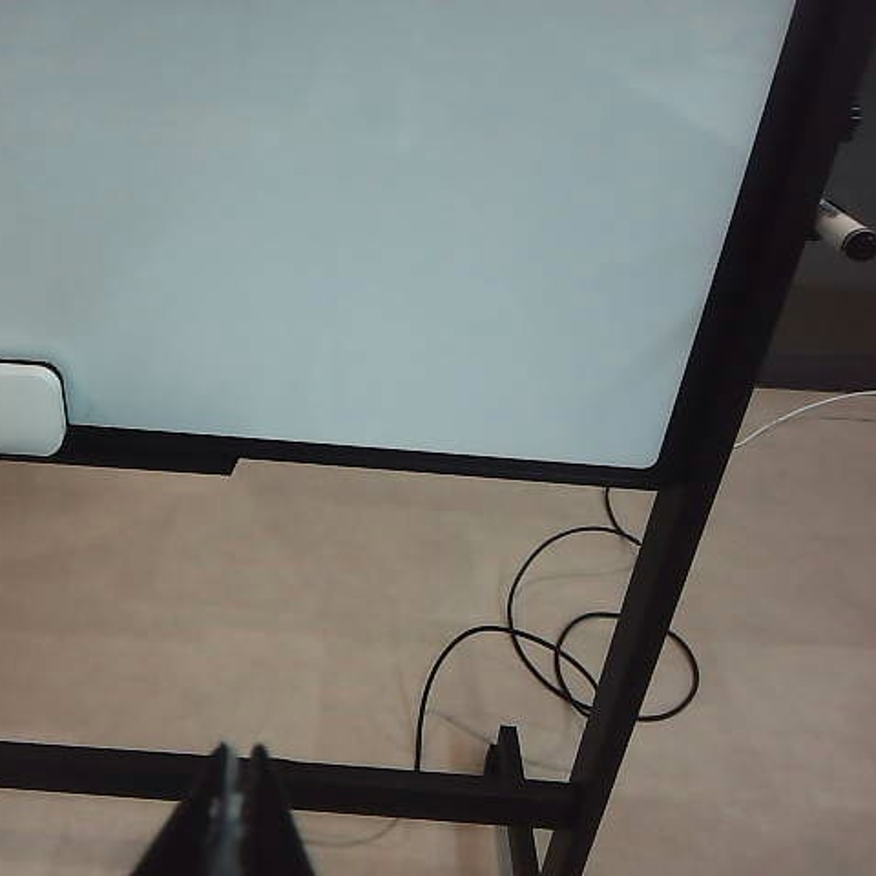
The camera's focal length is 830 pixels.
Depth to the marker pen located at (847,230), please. 41.6 centimetres.
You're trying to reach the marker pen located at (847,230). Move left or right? Right.
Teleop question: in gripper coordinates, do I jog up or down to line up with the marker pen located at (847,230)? Down.
